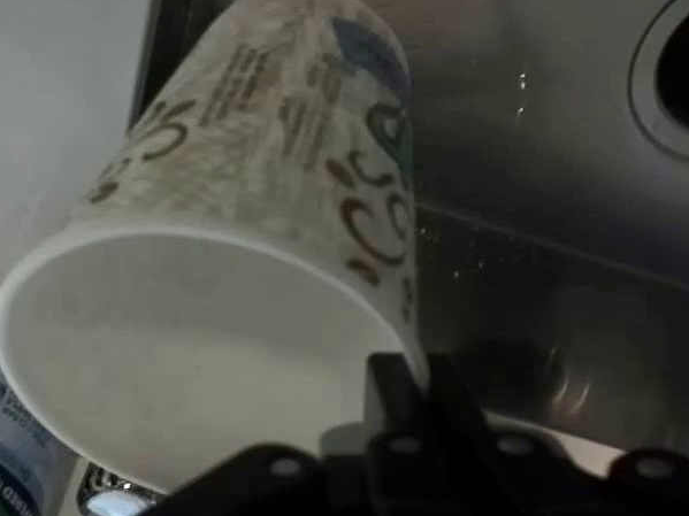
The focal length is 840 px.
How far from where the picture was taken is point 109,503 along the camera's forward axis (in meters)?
0.346

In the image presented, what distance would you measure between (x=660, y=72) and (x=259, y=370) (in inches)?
13.84

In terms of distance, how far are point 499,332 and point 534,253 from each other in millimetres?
63

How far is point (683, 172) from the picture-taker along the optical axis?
0.503m

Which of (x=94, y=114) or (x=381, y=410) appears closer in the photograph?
(x=381, y=410)

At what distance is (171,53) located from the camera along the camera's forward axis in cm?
46.0

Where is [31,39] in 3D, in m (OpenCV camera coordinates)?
(-0.105, -0.073, 0.279)

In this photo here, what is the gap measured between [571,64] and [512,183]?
0.075m

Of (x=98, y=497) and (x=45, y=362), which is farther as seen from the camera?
(x=98, y=497)

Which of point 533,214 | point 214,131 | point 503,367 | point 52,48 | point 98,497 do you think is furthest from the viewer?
point 503,367

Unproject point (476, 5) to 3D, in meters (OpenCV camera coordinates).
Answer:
(0.066, -0.128, 0.452)

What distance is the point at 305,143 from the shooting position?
16.8 cm

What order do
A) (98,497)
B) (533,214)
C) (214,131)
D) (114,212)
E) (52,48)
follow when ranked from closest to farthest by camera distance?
(114,212)
(214,131)
(52,48)
(98,497)
(533,214)

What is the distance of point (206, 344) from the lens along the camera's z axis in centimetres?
20.5

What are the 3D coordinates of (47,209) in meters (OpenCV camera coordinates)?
(-0.117, -0.019, 0.324)

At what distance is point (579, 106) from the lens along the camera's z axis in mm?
484

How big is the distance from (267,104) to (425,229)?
1.172ft

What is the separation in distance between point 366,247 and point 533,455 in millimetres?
49

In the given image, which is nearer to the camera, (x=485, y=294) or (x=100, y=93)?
(x=100, y=93)

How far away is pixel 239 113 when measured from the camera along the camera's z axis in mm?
174

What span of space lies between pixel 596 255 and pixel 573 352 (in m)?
0.072

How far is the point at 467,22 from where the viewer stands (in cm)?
45.8

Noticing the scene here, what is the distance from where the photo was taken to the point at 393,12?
45.5cm
